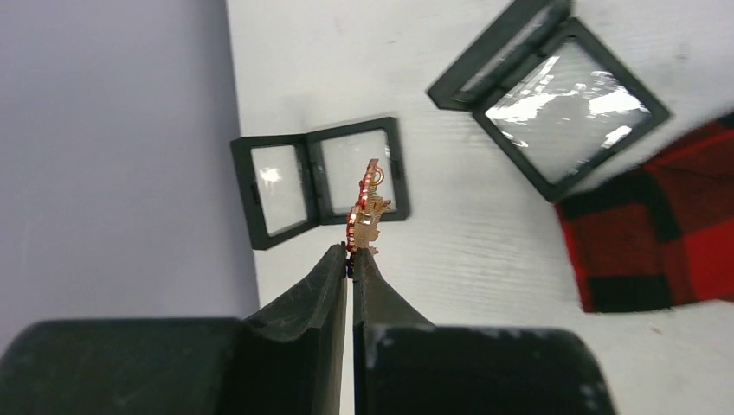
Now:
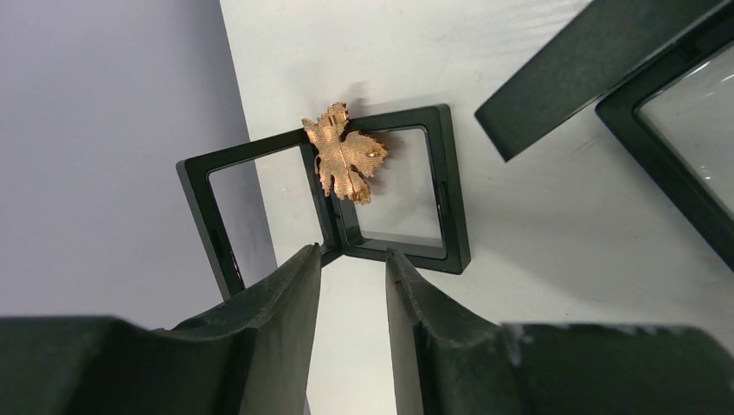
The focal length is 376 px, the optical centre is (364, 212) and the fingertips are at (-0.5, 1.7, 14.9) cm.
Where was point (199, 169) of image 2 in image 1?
[243, 145]
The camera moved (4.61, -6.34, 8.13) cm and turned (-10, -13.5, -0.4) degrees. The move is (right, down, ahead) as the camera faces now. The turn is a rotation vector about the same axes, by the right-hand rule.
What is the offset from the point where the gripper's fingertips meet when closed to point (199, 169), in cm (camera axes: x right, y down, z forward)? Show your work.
Same point in image 1: (243, 145)
Lens distortion: small
Corrected for the turn = (243, 145) rotated by (10, 13.5, 0.4) degrees = (333, 78)
Disparity in x = 333 − 199 = 134 px
Pixels from centre = 333 − 364 = -31 px
Depth = (focal length × move right − pixels from centre × move ahead) ÷ disparity = (376 × 4.61 − (-31) × 8.13) ÷ 134 = (1733.36 − (-252.03)) ÷ 134 = 1985.39 ÷ 134 = 14.8 cm
Right of the camera = (x − centre x) × depth ÷ focal length = (199 − 364) × 14.8 ÷ 376 = -6.5 cm
Down from the camera = (y − centre y) × depth ÷ focal length = (169 − 212) × 14.8 ÷ 376 = -1.7 cm
From the fingertips = (right, down, depth) − fingertips = (-6.5, -1.7, 14.8) − (-0.5, 1.7, 14.9) = (-6.0, -3.4, -0.1) cm
Between the fingers? no
